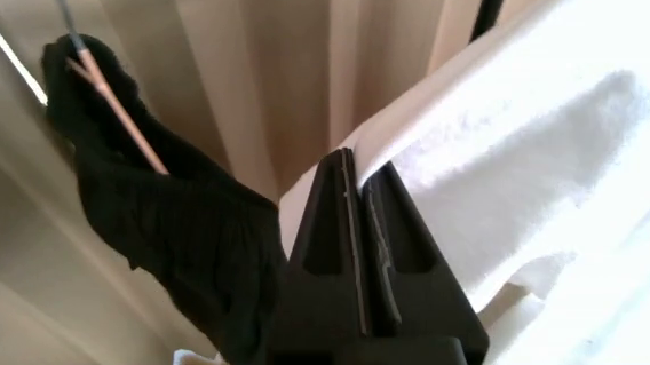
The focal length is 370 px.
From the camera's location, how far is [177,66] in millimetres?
507

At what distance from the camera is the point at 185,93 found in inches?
21.22

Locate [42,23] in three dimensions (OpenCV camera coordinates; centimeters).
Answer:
(-31.0, -17.5, 39.9)

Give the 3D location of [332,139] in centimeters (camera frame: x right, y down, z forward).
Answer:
(1.6, -9.0, 75.4)

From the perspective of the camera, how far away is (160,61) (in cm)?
49.0

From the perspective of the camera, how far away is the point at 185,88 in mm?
535

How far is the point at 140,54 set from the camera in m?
0.47

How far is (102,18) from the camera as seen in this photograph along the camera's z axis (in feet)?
1.39

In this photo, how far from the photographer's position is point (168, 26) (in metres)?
0.47

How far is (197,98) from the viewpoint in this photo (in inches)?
21.87

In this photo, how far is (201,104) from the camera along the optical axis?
22.24 inches
